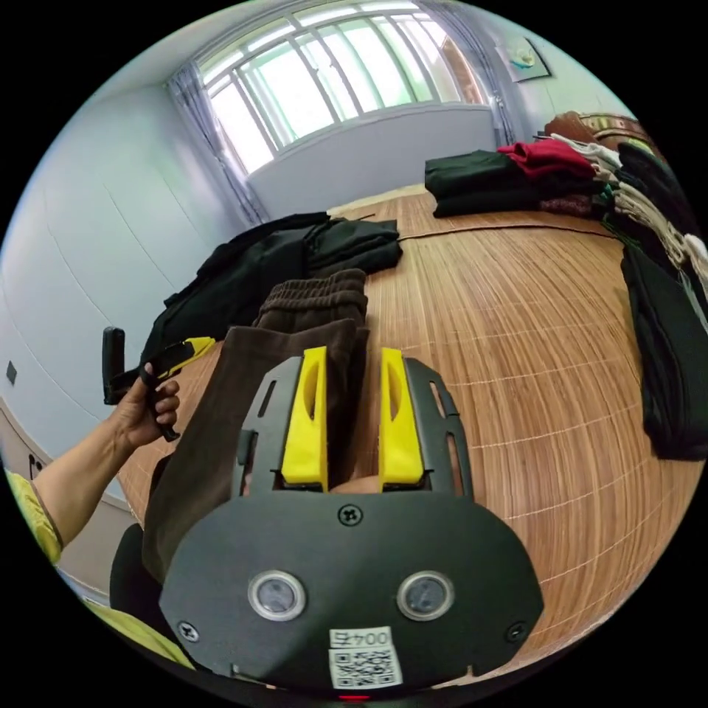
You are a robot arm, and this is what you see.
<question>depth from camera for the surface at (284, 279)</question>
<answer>Roughly 42.1cm.</answer>
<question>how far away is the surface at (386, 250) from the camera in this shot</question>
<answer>Roughly 39.2cm.</answer>
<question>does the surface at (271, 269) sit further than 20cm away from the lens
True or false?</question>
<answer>True.</answer>
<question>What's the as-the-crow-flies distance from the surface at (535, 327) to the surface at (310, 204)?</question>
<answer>Roughly 222.5cm.</answer>
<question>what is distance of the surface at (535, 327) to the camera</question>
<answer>Roughly 20.4cm.</answer>
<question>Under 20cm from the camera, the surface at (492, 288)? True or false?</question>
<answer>False.</answer>
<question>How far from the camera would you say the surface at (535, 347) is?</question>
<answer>Roughly 18.9cm.</answer>
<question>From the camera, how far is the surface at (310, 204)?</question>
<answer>Roughly 168.1cm.</answer>
